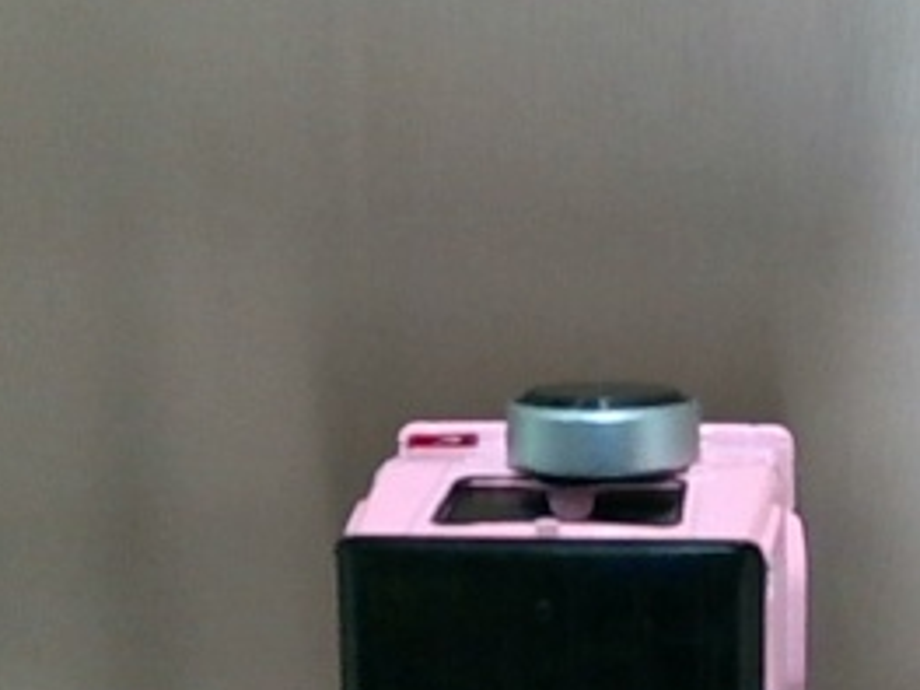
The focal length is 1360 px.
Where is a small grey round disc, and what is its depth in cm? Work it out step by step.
Position in the image: (589, 432)
Edges: (508, 430), (697, 430)
Size in the image = 697 − 508 = 189 px
True size ≈ 2.0 cm
Distance from the camera = focal length × true size / size in the image = 1360 × 2.0 / 189 = 14.4 cm
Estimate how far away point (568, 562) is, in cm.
13.1
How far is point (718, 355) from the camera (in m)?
0.172
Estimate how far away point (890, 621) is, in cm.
17.3
